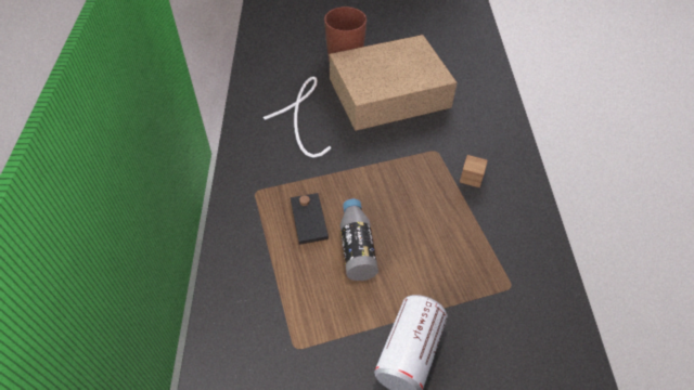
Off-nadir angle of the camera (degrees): 38
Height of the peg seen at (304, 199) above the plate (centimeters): 0.7
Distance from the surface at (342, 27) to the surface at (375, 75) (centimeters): 18.2
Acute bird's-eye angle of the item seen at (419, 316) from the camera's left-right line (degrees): 67
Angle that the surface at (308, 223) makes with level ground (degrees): 0
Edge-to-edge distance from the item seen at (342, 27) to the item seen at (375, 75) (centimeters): 1.0
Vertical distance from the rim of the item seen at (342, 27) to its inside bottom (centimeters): 9.7
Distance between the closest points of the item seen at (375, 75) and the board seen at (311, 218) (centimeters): 17.5
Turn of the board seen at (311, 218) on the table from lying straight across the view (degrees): 77
